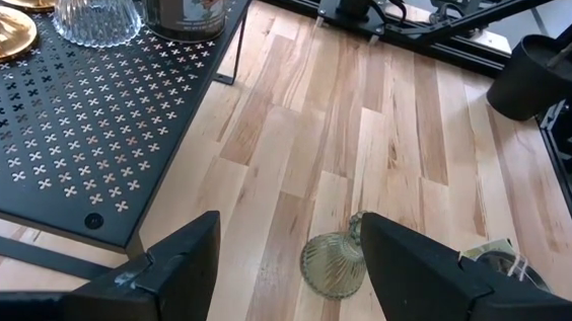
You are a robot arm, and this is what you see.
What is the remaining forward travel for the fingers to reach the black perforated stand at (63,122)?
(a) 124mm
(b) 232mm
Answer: a
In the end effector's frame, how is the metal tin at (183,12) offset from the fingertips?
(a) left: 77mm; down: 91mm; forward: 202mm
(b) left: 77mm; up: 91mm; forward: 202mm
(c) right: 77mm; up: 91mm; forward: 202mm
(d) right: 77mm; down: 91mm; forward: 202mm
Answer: b
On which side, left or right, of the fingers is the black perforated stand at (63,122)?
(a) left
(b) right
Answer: a
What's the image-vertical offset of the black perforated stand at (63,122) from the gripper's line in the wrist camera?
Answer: Up: 15mm
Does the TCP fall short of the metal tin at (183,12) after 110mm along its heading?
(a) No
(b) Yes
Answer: b
